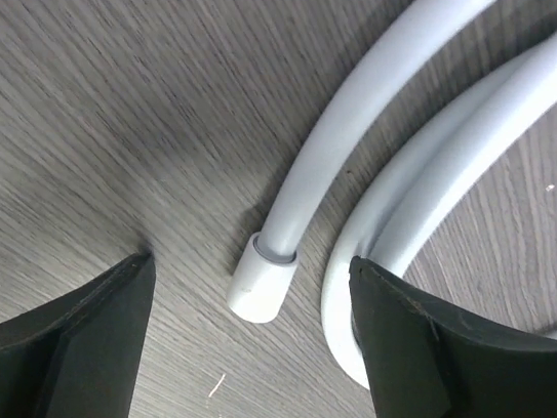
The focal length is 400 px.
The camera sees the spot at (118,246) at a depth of 14 centimetres.
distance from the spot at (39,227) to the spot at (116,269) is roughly 3 centimetres
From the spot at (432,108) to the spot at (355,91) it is 4 centimetres.
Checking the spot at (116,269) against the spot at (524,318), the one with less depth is the spot at (116,269).
